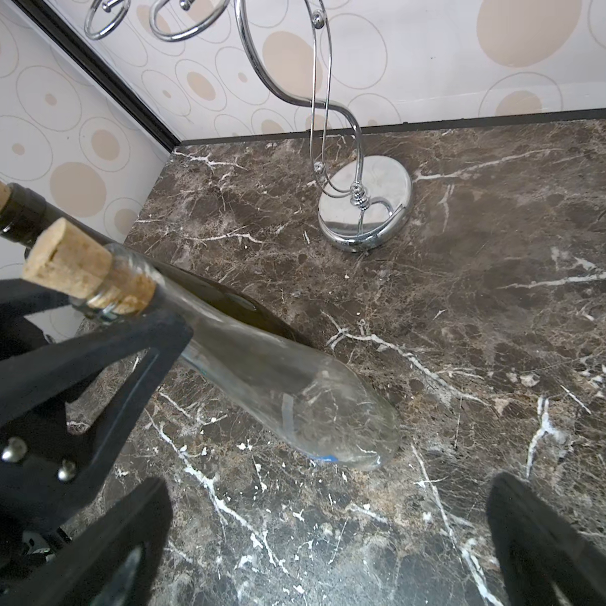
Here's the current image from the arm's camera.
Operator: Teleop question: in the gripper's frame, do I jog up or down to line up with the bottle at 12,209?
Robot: up
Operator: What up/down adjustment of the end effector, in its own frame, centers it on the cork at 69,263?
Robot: up 1.6 inches
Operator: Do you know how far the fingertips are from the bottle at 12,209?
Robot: 8.3 inches
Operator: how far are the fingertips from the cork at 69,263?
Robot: 4.9 inches
